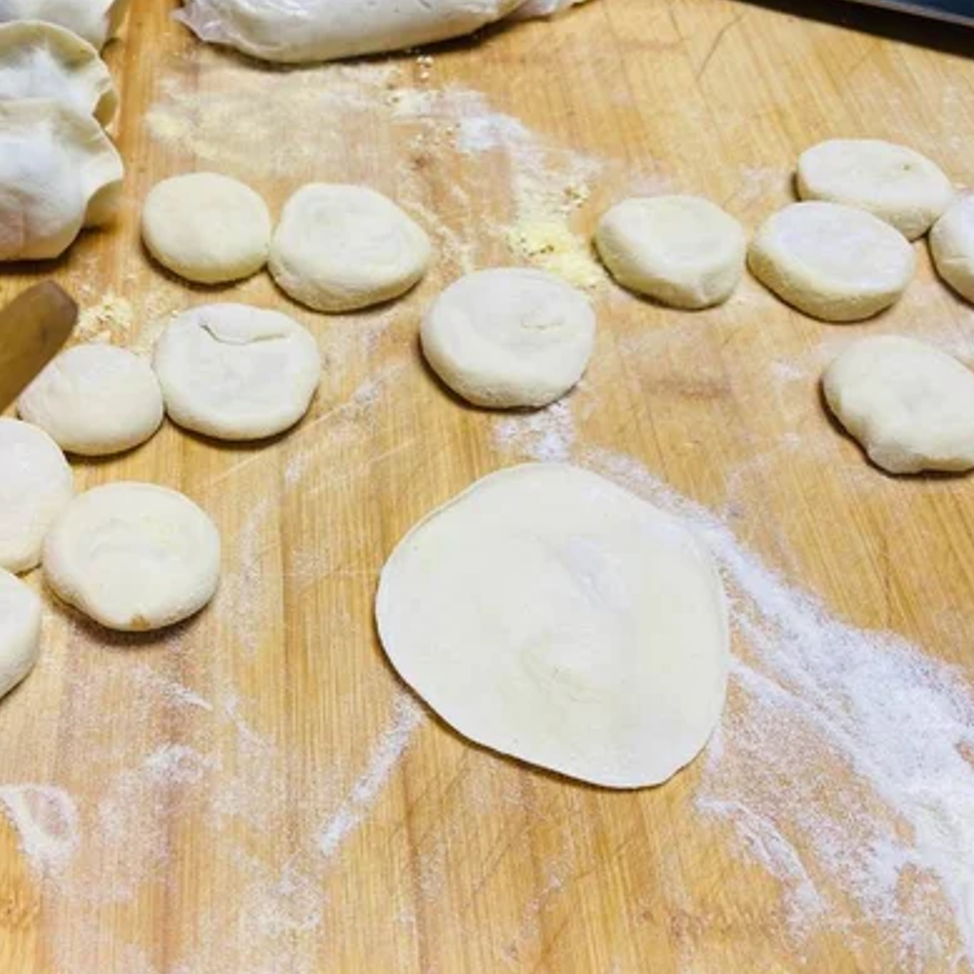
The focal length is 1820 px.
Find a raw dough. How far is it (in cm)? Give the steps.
Location: (562, 624)
Edge pixels: (399, 544), (722, 707)
Span in the image = sqrt((722 - 399)**2 + (707 - 544)**2) = 362 px
Real span ~ 8.8 cm
Distance from the camera = focal length * real span / span in the image = 1820 * 8.8 / 362 = 44.2 cm
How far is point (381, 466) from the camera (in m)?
0.475
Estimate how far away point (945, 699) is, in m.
0.441
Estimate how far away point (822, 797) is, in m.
0.424
